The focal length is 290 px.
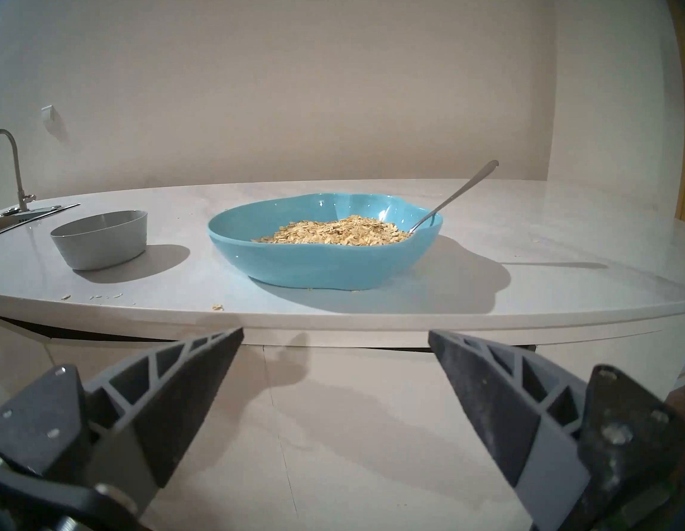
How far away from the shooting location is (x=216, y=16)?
883 millimetres

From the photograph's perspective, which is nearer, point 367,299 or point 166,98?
point 367,299

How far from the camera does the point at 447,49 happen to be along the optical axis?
0.93 m

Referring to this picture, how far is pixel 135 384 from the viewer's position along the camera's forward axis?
69mm

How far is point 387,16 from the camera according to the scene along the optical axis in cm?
89.2

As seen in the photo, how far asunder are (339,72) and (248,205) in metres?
0.88

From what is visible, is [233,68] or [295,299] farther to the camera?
[233,68]

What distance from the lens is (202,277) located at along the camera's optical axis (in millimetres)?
281

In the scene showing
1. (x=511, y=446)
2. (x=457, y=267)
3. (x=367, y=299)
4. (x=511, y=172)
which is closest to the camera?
(x=511, y=446)

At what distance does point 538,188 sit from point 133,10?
1.60m

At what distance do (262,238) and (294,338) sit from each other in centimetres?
16.6

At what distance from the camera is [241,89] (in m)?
1.00

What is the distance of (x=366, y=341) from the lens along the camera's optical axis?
0.733 ft

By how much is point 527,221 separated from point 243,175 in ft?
3.33

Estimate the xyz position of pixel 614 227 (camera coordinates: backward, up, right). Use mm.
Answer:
(-417, 59, 457)

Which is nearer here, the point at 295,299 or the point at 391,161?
the point at 295,299

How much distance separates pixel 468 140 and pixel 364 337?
1106 millimetres

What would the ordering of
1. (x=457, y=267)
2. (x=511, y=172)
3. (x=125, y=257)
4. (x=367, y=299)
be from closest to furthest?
1. (x=367, y=299)
2. (x=457, y=267)
3. (x=125, y=257)
4. (x=511, y=172)

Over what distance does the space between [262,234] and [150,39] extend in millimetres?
1179

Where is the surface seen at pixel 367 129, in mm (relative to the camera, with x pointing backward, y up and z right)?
(-1057, 512, 96)

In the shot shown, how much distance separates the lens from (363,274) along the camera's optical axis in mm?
232

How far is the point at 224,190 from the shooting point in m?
0.85

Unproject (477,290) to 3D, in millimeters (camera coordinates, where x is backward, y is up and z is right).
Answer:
(-246, -22, 116)
